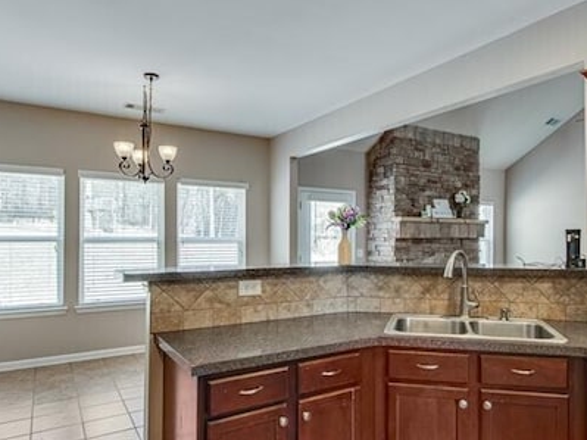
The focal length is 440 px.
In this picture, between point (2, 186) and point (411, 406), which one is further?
point (2, 186)

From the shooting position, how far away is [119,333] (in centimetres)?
542

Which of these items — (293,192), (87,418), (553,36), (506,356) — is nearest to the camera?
(506,356)

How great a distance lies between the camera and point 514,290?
7.99ft

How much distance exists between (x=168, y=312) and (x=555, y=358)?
1.83m

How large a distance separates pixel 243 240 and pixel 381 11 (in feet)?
13.1

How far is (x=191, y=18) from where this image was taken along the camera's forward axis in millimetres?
3014

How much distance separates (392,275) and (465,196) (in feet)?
15.0

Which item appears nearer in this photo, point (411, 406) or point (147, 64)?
point (411, 406)

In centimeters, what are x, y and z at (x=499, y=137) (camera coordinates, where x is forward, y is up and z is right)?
(735, 143, 357)

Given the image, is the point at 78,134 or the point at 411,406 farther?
the point at 78,134

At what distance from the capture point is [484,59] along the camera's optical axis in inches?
121

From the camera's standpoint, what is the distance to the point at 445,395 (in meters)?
1.99

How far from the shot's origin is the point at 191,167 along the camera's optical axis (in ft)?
19.4

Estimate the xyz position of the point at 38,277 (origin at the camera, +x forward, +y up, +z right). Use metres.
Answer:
(5.07, -0.62, -2.66)

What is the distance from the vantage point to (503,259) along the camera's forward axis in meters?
8.52

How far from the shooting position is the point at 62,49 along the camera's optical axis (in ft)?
11.8

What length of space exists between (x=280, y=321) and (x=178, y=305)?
0.56 metres

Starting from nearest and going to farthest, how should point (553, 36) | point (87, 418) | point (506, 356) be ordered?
1. point (506, 356)
2. point (553, 36)
3. point (87, 418)

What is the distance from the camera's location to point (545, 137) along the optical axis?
7755 millimetres

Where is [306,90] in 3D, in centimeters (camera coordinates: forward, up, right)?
(439, 126, 15)

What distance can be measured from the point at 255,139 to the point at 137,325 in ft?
9.39

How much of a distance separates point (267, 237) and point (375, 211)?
5.50 feet
